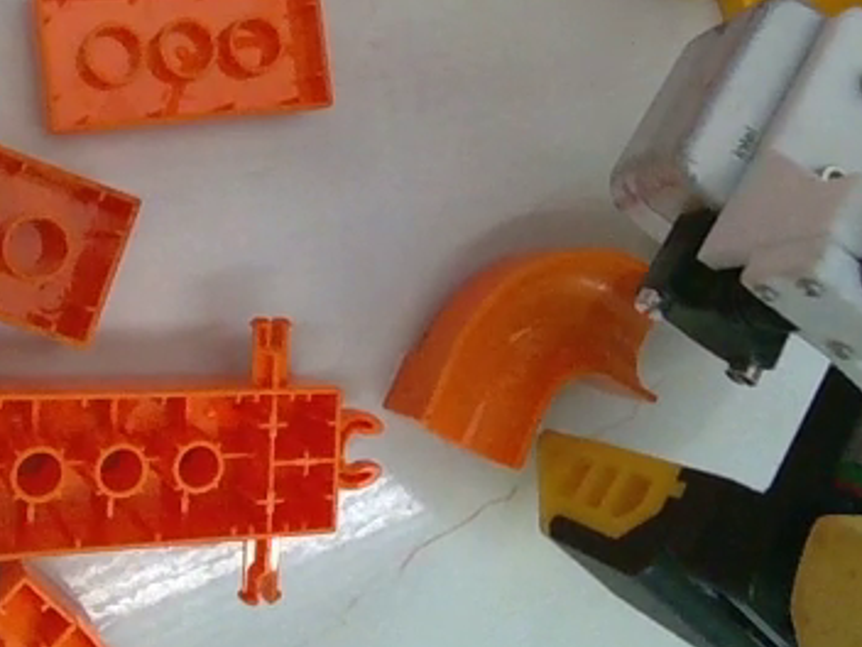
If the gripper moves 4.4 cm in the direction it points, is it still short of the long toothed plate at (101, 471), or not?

yes

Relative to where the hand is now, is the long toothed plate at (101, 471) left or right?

left

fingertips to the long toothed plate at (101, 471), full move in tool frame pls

left 4.2 cm, down 5.9 cm and forward 8.3 cm

